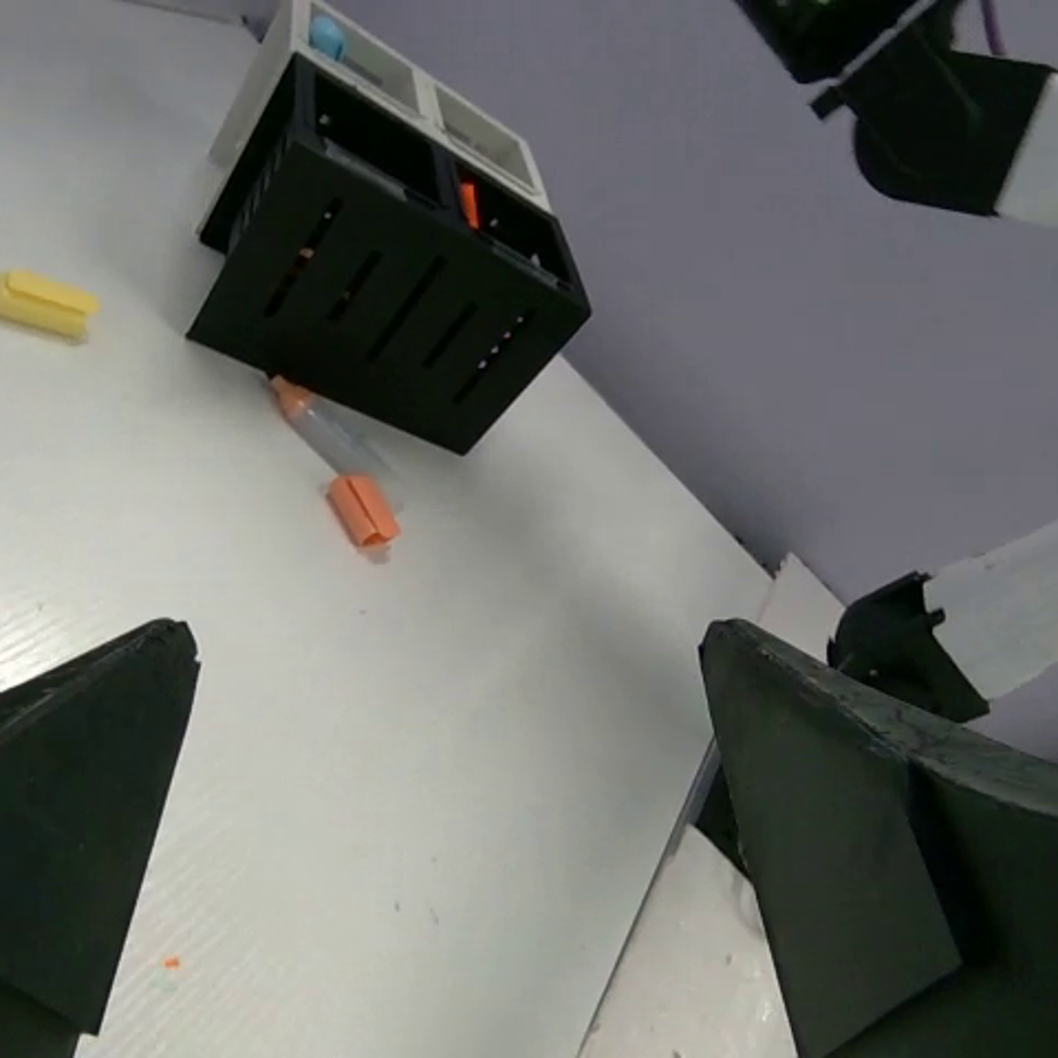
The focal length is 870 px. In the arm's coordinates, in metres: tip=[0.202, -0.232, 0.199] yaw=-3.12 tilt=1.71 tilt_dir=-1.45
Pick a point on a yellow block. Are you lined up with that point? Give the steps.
Yellow block: at (29, 298)
Going straight down, the gripper lands at: (96, 1000)
Error right in the image ≈ -0.130 m
Error up in the image ≈ 0.269 m
Image right, in the arm's axes = (cos(yaw), sin(yaw)) = (cos(-3.12), sin(-3.12)) = (-1.000, -0.022)
Image up, in the arm's axes = (-sin(yaw), cos(yaw)) = (0.022, -1.000)
Move = error right · image right + error up · image up = -0.130 · (-1.000, -0.022) + 0.269 · (0.022, -1.000) = (0.136, -0.266) m
Goal = tip + move = (0.202, -0.232) + (0.136, -0.266) = (0.338, -0.498) m
Distance to move = √(0.136² + (-0.266)²) = 0.299 m
Lined up (within 0.02 m)? 0.299 ≥ 0.02, so no
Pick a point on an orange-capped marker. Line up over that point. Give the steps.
Orange-capped marker: at (358, 501)
Going straight down, the gripper lands at: (96, 1000)
Error right in the image ≈ 0.048 m
Error up in the image ≈ 0.251 m
Image right, in the arm's axes = (cos(yaw), sin(yaw)) = (cos(-3.12), sin(-3.12)) = (-1.000, -0.022)
Image up, in the arm's axes = (-sin(yaw), cos(yaw)) = (0.022, -1.000)
Move = error right · image right + error up · image up = 0.048 · (-1.000, -0.022) + 0.251 · (0.022, -1.000) = (-0.042, -0.252) m
Goal = tip + move = (0.202, -0.232) + (-0.042, -0.252) = (0.160, -0.484) m
Distance to move = √((-0.042)² + (-0.252)²) = 0.255 m
Lined up before the move (within 0.02 m)? 0.255 ≥ 0.02, so no
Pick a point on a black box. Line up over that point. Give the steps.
Black box: at (364, 292)
Going straight down, the gripper lands at: (96, 1000)
Error right in the image ≈ 0.006 m
Error up in the image ≈ 0.334 m
Image right, in the arm's axes = (cos(yaw), sin(yaw)) = (cos(-3.12), sin(-3.12)) = (-1.000, -0.022)
Image up, in the arm's axes = (-sin(yaw), cos(yaw)) = (0.022, -1.000)
Move = error right · image right + error up · image up = 0.006 · (-1.000, -0.022) + 0.334 · (0.022, -1.000) = (0.001, -0.334) m
Goal = tip + move = (0.202, -0.232) + (0.001, -0.334) = (0.203, -0.566) m
Distance to move = √(0.001² + (-0.334)²) = 0.334 m
Lined up before the move (within 0.02 m)? 0.334 ≥ 0.02, so no
